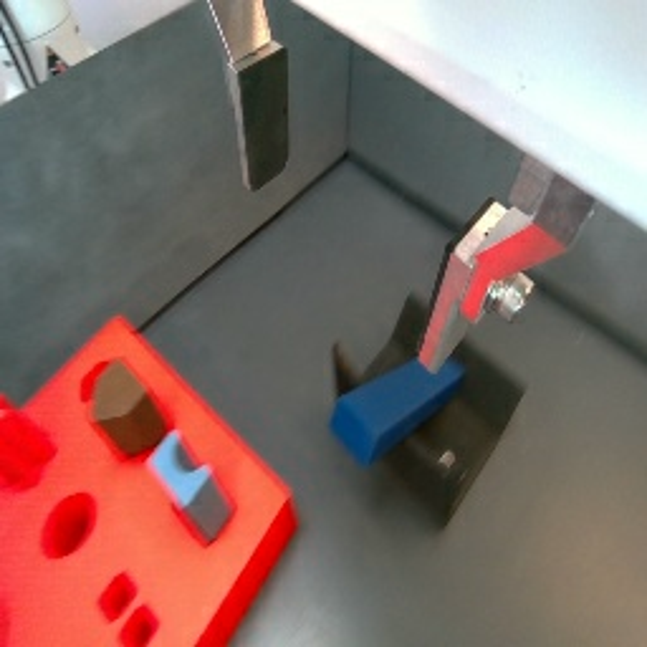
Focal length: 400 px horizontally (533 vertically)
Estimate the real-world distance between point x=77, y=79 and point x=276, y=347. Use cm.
The 3D distance between point x=77, y=79 and point x=276, y=347 comes to 29.5 cm.
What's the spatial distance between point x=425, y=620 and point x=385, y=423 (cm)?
Measured point to point, point x=425, y=620 and point x=385, y=423 are 12.4 cm apart.
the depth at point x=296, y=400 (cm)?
The estimated depth of point x=296, y=400 from the camera is 38.0 cm.
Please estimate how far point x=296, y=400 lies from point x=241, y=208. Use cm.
The distance from point x=296, y=400 to point x=241, y=208 is 20.4 cm.
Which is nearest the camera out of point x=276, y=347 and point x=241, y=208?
Depth-wise, of point x=276, y=347 and point x=241, y=208, the nearer is point x=276, y=347.
